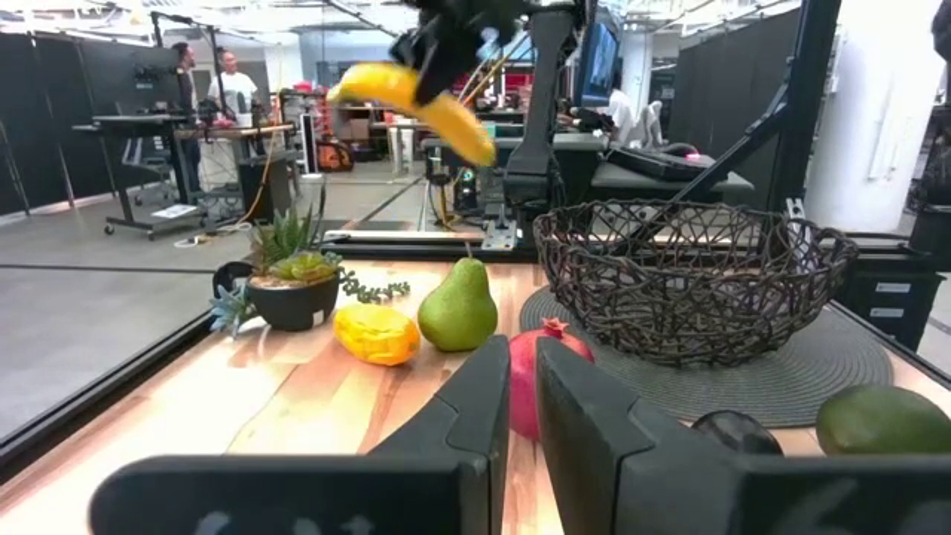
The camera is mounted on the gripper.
tool tip to the pear along axis ... 34.2 cm.
sideways offset of the basket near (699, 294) from fingertips ... Right: 17.4 cm.
left or right from the jaws to the pear ... Left.
